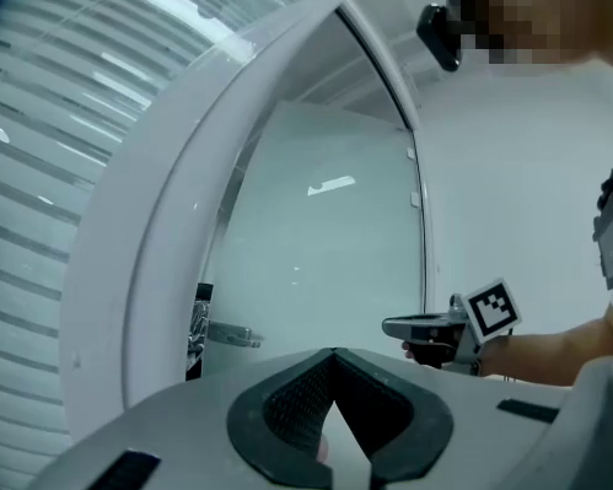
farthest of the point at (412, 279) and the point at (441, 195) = The point at (441, 195).
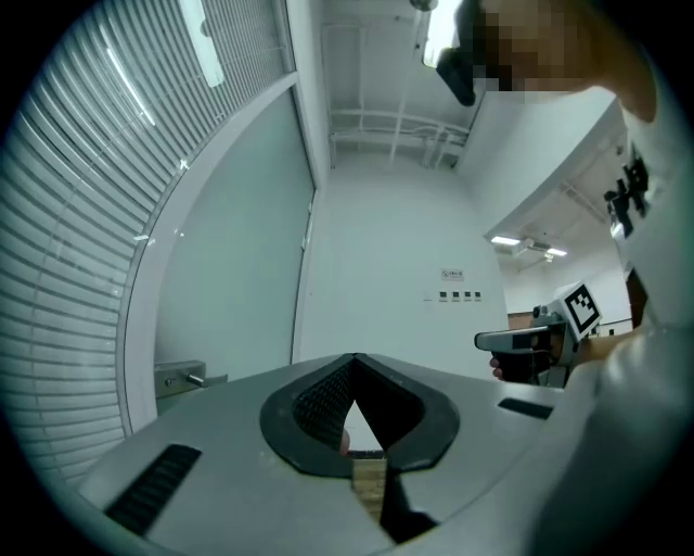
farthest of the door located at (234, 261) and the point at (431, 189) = The point at (431, 189).
